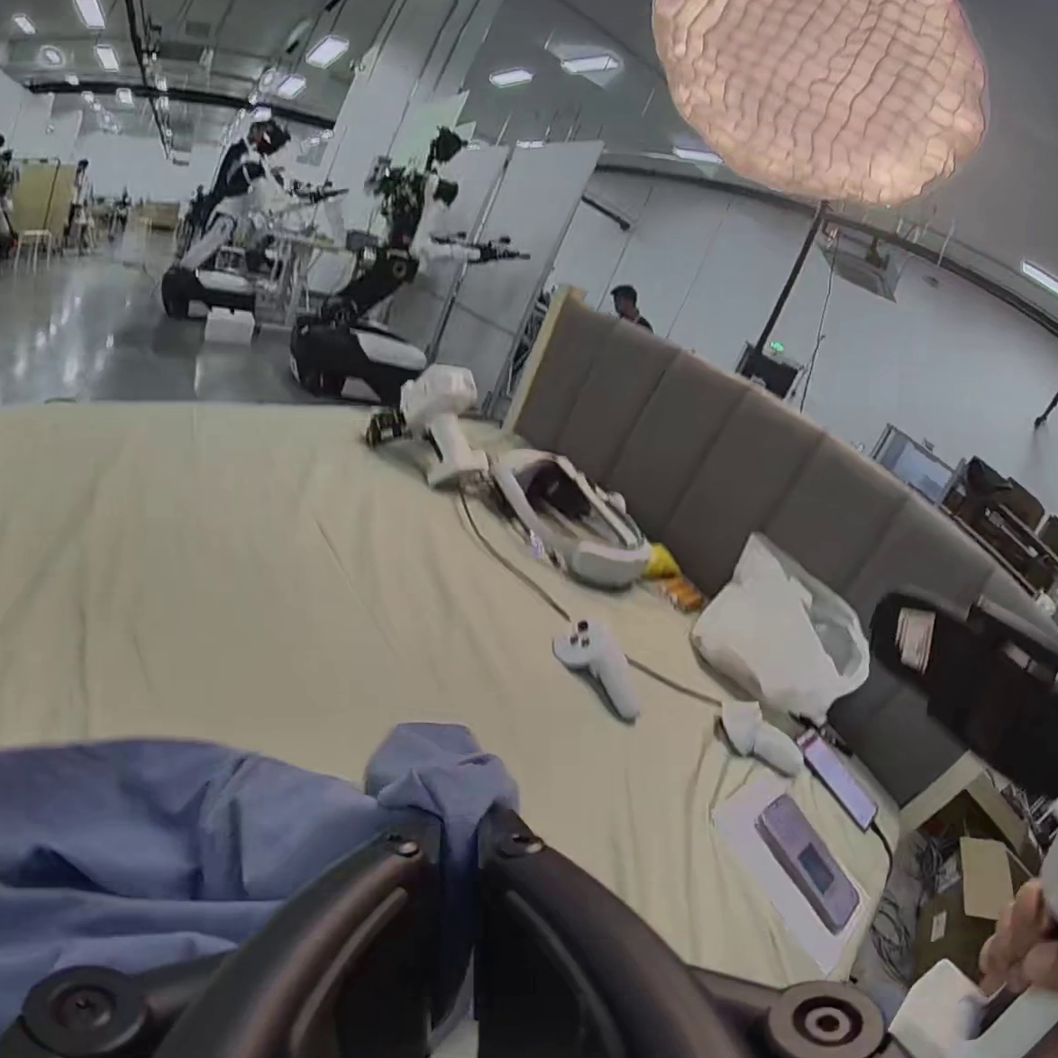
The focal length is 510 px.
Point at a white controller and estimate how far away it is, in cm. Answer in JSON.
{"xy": [597, 666], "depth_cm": 52.8}
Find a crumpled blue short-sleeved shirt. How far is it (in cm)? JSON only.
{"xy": [124, 845], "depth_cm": 22.9}
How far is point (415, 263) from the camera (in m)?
2.24
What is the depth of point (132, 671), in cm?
33.7
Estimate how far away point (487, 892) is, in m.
0.08
